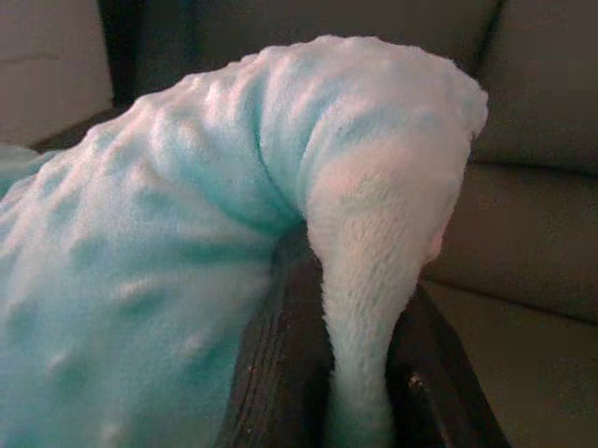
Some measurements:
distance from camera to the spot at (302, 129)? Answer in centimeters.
8.9 cm

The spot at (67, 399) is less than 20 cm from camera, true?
yes

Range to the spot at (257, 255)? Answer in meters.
0.097 m

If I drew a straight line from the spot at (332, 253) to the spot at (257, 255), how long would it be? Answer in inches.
1.4 in

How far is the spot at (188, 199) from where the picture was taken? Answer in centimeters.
9.6 cm

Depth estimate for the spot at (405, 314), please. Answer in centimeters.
6.3 cm

